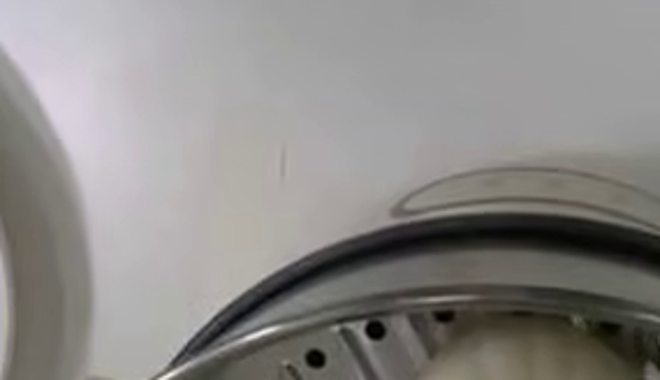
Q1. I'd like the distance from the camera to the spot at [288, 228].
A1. 0.405m

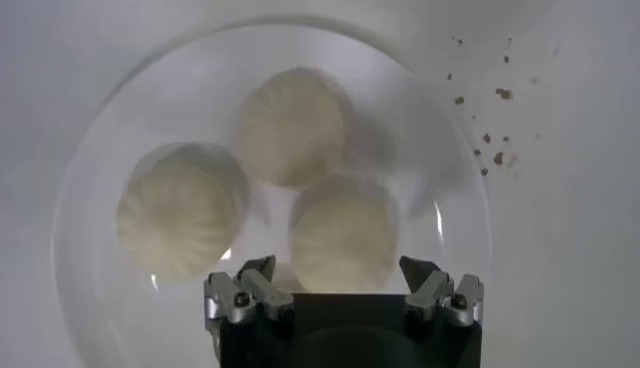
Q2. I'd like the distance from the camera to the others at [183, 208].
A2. 0.222m

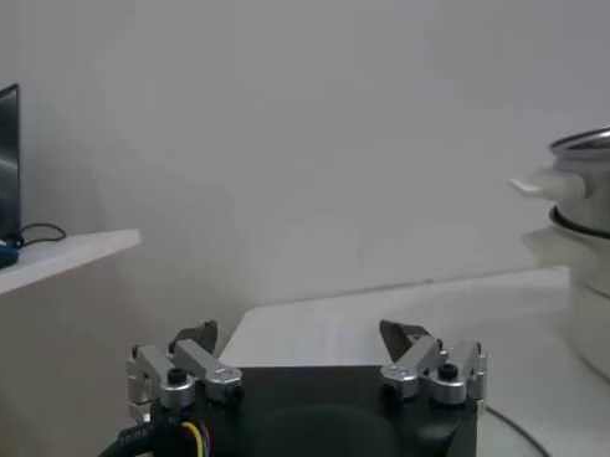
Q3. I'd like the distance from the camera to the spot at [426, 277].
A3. 0.729m

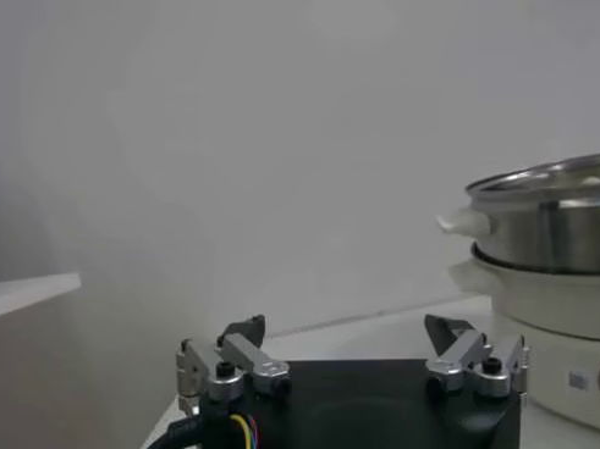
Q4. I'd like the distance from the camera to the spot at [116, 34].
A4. 0.710m

